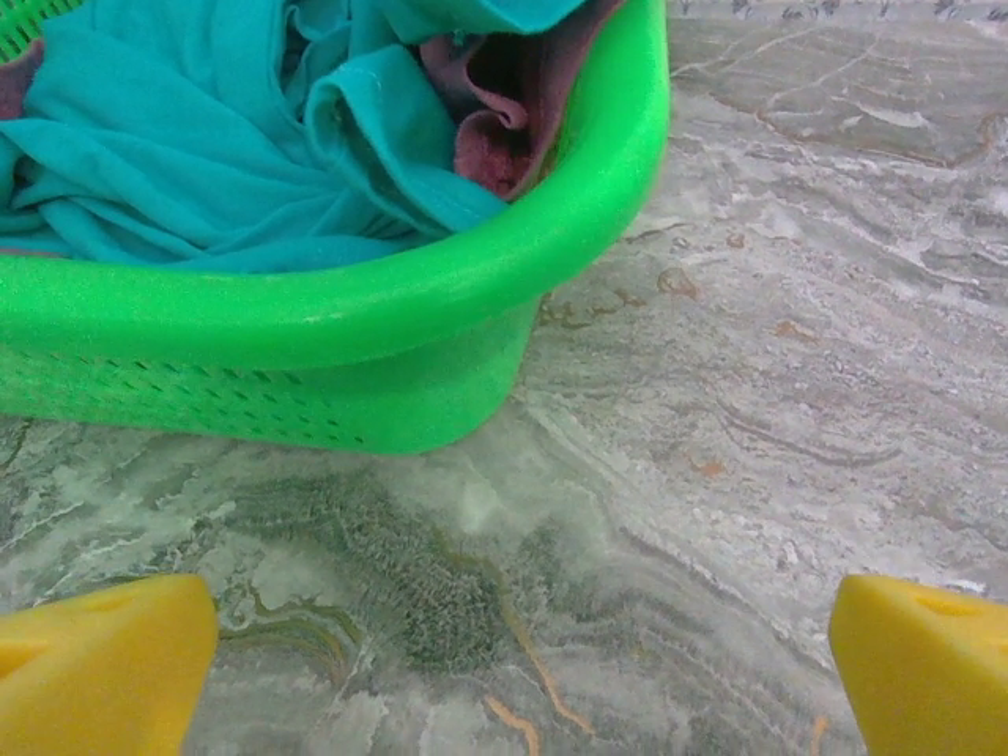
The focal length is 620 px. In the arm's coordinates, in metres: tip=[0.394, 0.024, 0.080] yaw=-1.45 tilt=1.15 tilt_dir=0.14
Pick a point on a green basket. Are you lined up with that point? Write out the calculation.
Green basket: at (363, 315)
Spot straight below the gripper: (530, 709)
Error right in the image ≈ -0.021 m
Error up in the image ≈ 0.029 m
Image right, in the arm's axes = (cos(yaw), sin(yaw)) = (cos(-1.45), sin(-1.45)) = (0.121, -0.993)
Image up, in the arm's axes = (-sin(yaw), cos(yaw)) = (0.993, 0.121)
Move = error right × image right + error up × image up = -0.021 × (0.121, -0.993) + 0.029 × (0.993, 0.121) = (0.026, 0.024) m
Goal = tip + move = (0.394, 0.024) + (0.026, 0.024) = (0.420, 0.048) m
Length of the move = √(0.026² + 0.024²) = 0.035 m
Lined up (within 0.02 m)? 0.035 ≥ 0.02, so no
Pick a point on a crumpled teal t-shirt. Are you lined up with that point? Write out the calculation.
Crumpled teal t-shirt: at (205, 142)
Spot straight below the gripper: (530, 709)
Error right in the image ≈ -0.102 m
Error up in the image ≈ 0.151 m
Image right, in the arm's axes = (cos(yaw), sin(yaw)) = (cos(-1.45), sin(-1.45)) = (0.121, -0.993)
Image up, in the arm's axes = (-sin(yaw), cos(yaw)) = (0.993, 0.121)
Move = error right × image right + error up × image up = -0.102 × (0.121, -0.993) + 0.151 × (0.993, 0.121) = (0.138, 0.120) m
Goal = tip + move = (0.394, 0.024) + (0.138, 0.120) = (0.532, 0.144) m
Length of the move = √(0.138² + 0.120²) = 0.183 m
Lined up (within 0.02 m)? 0.183 ≥ 0.02, so no
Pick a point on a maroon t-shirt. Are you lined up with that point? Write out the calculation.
Maroon t-shirt: at (496, 118)
Spot straight below the gripper: (530, 709)
Error right in the image ≈ -0.006 m
Error up in the image ≈ 0.111 m
Image right, in the arm's axes = (cos(yaw), sin(yaw)) = (cos(-1.45), sin(-1.45)) = (0.121, -0.993)
Image up, in the arm's axes = (-sin(yaw), cos(yaw)) = (0.993, 0.121)
Move = error right × image right + error up × image up = -0.006 × (0.121, -0.993) + 0.111 × (0.993, 0.121) = (0.109, 0.019) m
Goal = tip + move = (0.394, 0.024) + (0.109, 0.019) = (0.503, 0.043) m
Length of the move = √(0.109² + 0.019²) = 0.111 m
Lined up (within 0.02 m)? 0.111 ≥ 0.02, so no
